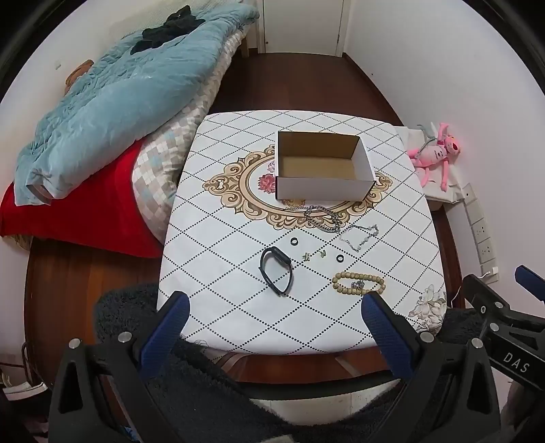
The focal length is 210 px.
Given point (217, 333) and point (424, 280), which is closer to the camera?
point (217, 333)

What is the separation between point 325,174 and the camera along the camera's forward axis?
1.351 feet

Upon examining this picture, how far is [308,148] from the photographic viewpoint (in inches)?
16.22

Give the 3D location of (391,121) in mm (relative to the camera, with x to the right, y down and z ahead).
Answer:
(825, -773, 1144)

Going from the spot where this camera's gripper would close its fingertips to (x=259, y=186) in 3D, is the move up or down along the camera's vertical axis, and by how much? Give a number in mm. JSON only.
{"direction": "up", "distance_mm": 124}

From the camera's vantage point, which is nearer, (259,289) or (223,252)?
(259,289)

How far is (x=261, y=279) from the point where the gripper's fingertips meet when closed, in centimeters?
21.0

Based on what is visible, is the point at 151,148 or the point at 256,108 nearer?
the point at 151,148

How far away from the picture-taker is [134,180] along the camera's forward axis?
1.249 feet

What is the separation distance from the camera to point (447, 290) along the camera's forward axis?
27.80 inches

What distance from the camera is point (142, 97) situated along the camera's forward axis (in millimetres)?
357

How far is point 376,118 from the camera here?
116.8cm

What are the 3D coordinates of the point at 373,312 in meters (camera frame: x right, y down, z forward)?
(0.051, 0.042, 0.093)

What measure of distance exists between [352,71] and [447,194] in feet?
5.30

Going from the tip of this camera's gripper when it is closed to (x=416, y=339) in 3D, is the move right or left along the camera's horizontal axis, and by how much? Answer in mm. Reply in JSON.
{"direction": "right", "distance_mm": 58}

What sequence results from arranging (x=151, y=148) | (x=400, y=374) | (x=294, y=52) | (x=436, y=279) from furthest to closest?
(x=294, y=52) → (x=151, y=148) → (x=436, y=279) → (x=400, y=374)

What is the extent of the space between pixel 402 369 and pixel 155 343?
102 mm

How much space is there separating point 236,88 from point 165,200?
134.4cm

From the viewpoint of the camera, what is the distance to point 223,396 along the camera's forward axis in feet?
0.74

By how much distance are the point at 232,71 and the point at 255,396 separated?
6.870 ft

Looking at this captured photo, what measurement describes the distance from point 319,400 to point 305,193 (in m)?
0.38

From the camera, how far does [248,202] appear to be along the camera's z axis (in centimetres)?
39.1

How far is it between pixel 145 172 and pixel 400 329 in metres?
0.50

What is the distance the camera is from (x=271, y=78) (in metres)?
1.35

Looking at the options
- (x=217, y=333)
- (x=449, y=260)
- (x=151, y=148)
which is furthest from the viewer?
(x=449, y=260)

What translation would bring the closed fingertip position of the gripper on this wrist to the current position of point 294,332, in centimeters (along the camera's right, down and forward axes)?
(3.3, 12.4, 17.0)

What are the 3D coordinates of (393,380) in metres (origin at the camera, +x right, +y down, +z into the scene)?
(0.232, 0.289, 0.277)
